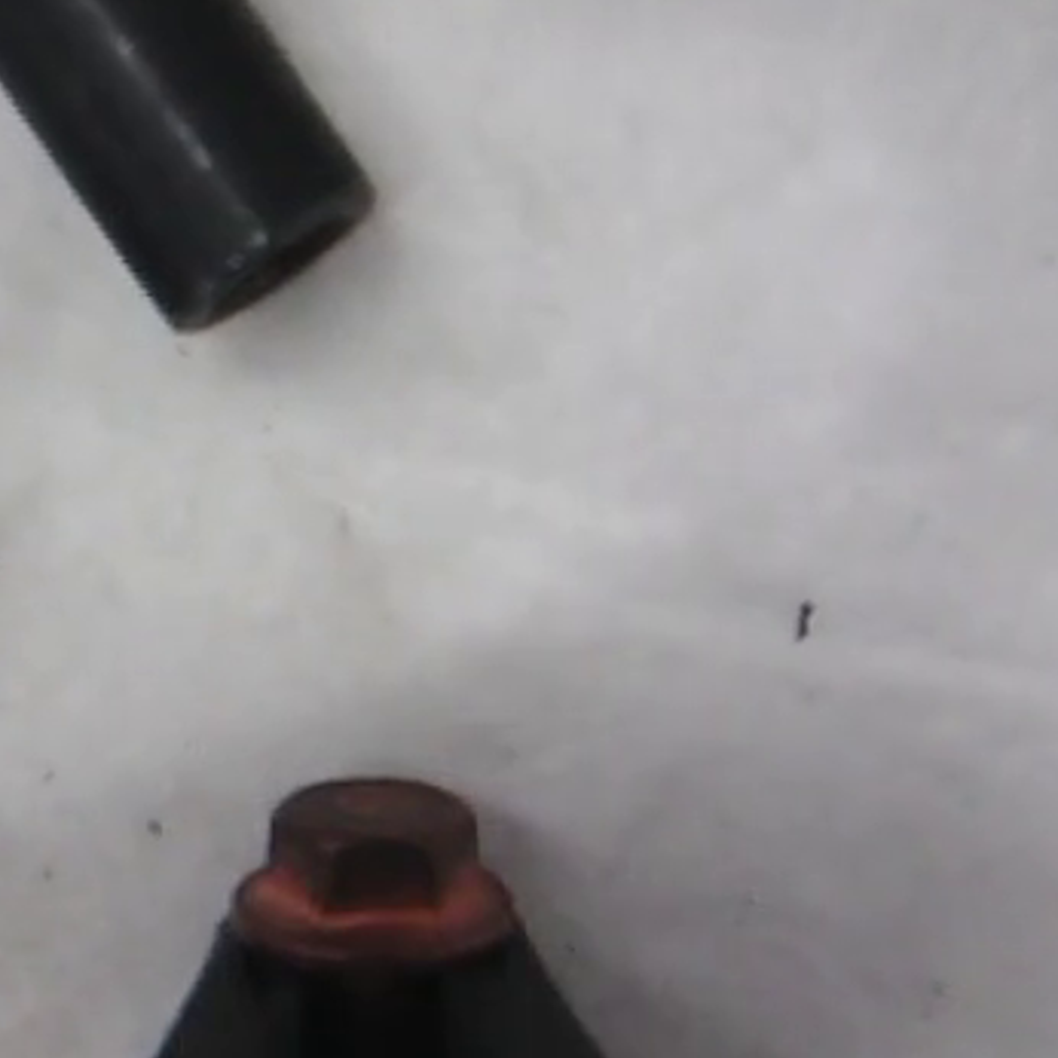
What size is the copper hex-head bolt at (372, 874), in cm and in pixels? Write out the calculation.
Actual span ≈ 1.7 cm
Edges: (252, 874), (493, 874)
Span in pixels = 493 - 252 = 241 px
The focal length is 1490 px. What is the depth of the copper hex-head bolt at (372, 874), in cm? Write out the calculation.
Depth = focal length * actual span / span in pixels = 1490 * 1.7 / 241 = 10.5 cm
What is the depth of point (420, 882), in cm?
10.2
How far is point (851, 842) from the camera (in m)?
0.110
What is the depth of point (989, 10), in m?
0.101
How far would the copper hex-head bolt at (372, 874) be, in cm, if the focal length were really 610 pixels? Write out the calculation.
Depth = focal length * actual span / span in pixels = 610 * 1.7 / 241 = 4.3 cm
